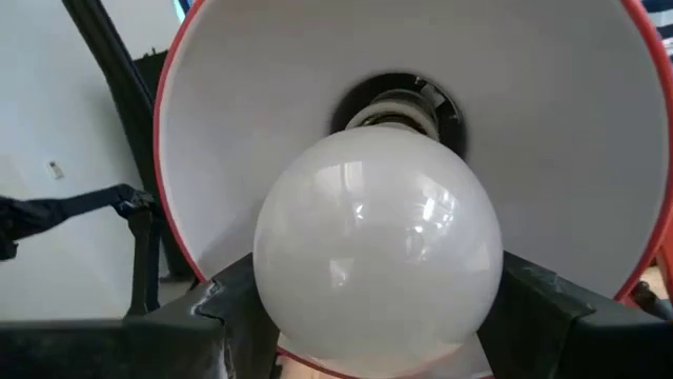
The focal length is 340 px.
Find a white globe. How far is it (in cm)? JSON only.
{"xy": [376, 253], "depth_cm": 6.6}
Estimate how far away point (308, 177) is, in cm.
7.3
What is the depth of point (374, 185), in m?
0.069
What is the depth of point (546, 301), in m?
0.063
